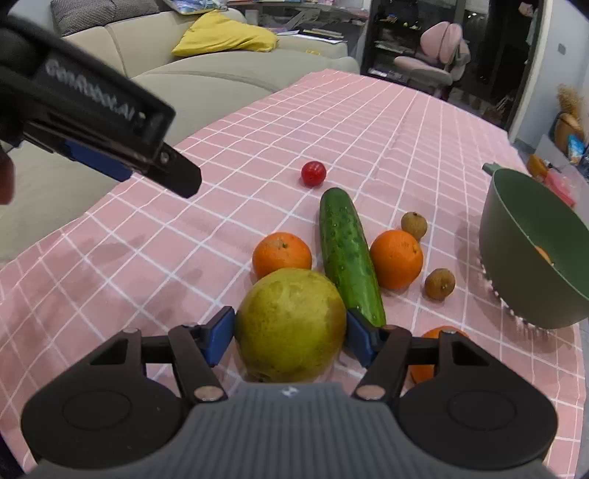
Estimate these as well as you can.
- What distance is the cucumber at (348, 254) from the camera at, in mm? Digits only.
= 194
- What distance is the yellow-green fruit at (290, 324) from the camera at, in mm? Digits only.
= 112
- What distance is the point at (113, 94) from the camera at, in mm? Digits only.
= 60
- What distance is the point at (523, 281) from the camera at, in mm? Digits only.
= 171
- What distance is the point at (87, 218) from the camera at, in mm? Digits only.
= 251
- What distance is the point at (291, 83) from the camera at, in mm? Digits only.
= 703
